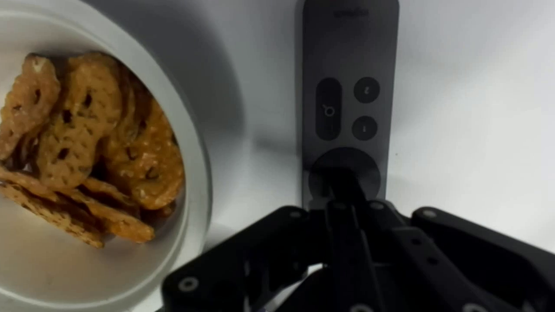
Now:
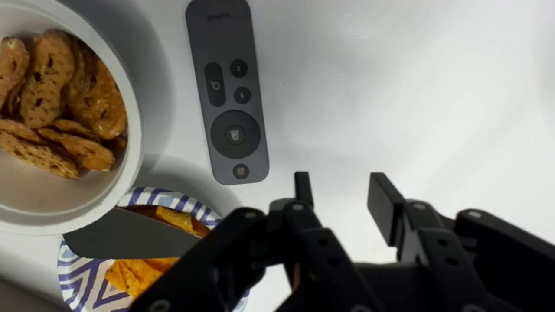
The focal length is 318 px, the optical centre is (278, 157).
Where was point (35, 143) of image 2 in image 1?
[50, 203]
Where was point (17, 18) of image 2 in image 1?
[50, 32]
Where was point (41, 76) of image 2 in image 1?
[73, 116]
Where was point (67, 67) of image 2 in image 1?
[111, 112]
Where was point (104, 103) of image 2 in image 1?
[152, 159]
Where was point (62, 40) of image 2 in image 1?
[109, 71]
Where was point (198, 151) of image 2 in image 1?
hidden
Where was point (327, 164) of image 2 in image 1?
hidden
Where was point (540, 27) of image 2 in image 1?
out of view
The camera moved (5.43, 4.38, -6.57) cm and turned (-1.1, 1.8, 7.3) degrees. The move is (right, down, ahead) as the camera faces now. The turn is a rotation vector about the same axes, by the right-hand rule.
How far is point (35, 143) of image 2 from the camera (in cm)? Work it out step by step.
Match in image 1: (50, 203)
Lens distortion: small
Corrected for the turn = (50, 203) rotated by (1.1, -1.8, -7.3) degrees = (43, 228)
Disparity in y = 228 − 143 = 85 px
Pixels from centre = 228 − 157 = 71 px
Depth = (focal length × move down − pixels from centre × move ahead) / disparity = (318 × 4.38 − 71 × (-6.57)) / 85 = (1392.84 − (-466.47)) / 85 = 1859.31 / 85 = 21.9 cm
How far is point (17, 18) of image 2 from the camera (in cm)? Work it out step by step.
Match in image 1: (50, 32)
Lens distortion: small
Corrected for the turn = (50, 32) rotated by (1.1, -1.8, -7.3) degrees = (18, 53)
Disparity in y = 53 − 18 = 35 px
Pixels from centre = 53 − 157 = -104 px
Depth = (focal length × move down − pixels from centre × move ahead) / disparity = (318 × 4.38 − (-104) × (-6.57)) / 35 = (1392.84 − 683.28) / 35 = 709.56 / 35 = 20.3 cm
